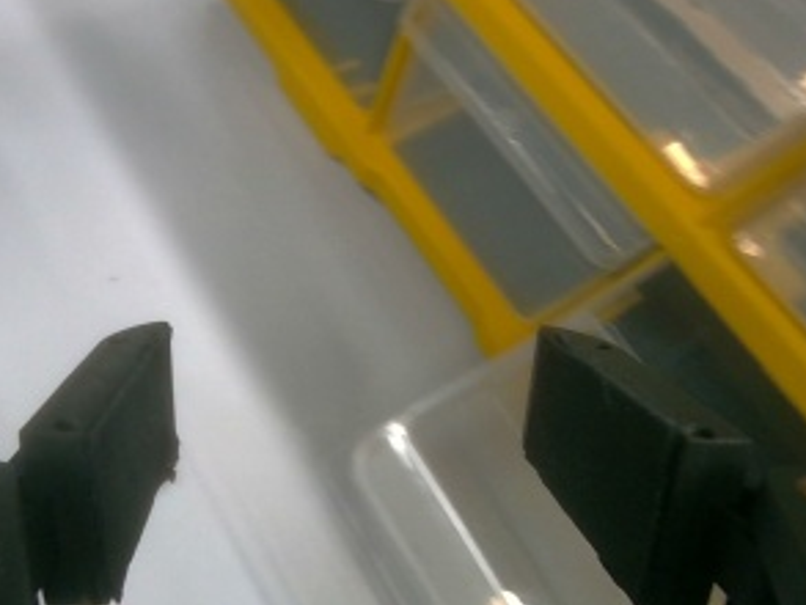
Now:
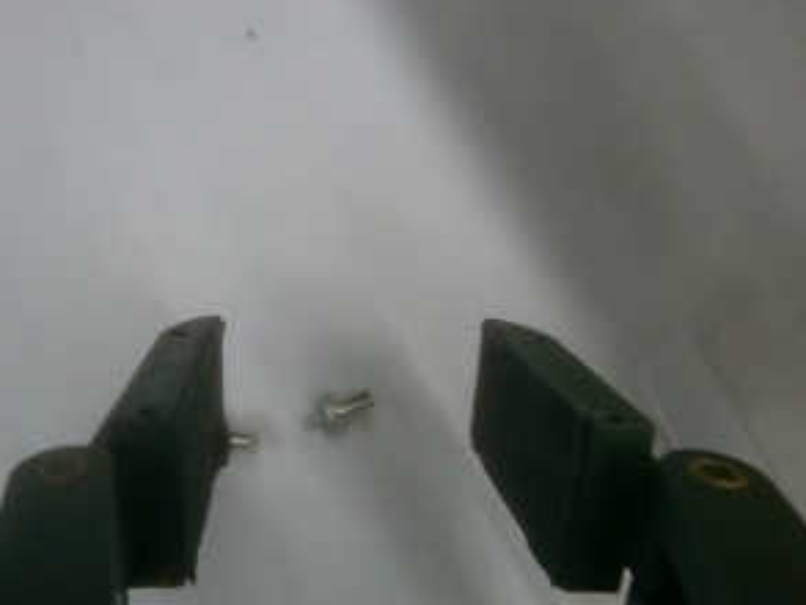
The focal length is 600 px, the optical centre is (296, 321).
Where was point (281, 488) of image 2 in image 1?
hidden
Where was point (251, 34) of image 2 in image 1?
[114, 280]
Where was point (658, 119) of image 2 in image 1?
[331, 327]
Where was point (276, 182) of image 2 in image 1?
hidden
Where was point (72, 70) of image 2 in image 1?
[11, 295]
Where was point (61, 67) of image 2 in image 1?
[5, 293]
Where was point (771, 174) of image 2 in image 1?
[390, 356]
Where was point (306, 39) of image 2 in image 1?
[143, 283]
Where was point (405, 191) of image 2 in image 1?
[193, 362]
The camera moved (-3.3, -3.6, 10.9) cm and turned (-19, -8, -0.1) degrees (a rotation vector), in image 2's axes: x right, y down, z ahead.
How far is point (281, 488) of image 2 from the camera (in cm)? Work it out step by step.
Same point in image 1: hidden, so can't triangulate
Estimated depth ≈ 13.2 cm
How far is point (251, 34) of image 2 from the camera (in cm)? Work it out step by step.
Same point in image 1: (114, 280)
Lens distortion: small
With the camera's turn undone = (114, 280) rotated by (19, 8, 0.1) degrees = (192, 72)
Disparity in x = 192 - 251 = -59 px
Pixels from centre = 192 - 296 = -104 px
Depth = (focal length × move right - pixels from centre × move ahead) / disparity = (600 × (-3.3) - (-104) × 10.9) / (-59) = (-1980 - (-1133.6)) / (-59) = -846.4 / (-59) = 14.3 cm
